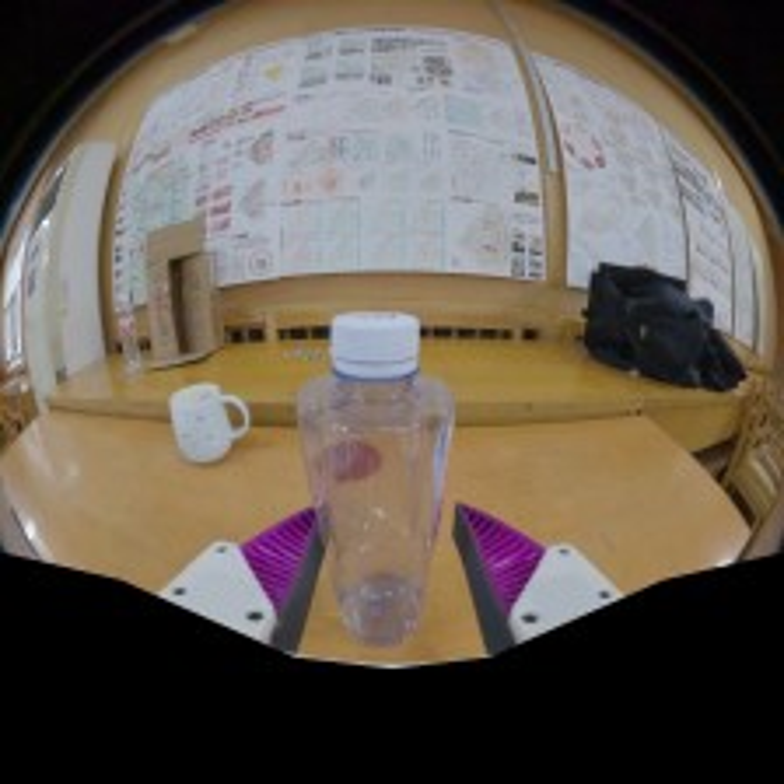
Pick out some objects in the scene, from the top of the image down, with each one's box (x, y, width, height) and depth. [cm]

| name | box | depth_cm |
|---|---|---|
| cardboard box | [147, 217, 77, 151] | 73.1 |
| white mug | [168, 385, 80, 77] | 35.4 |

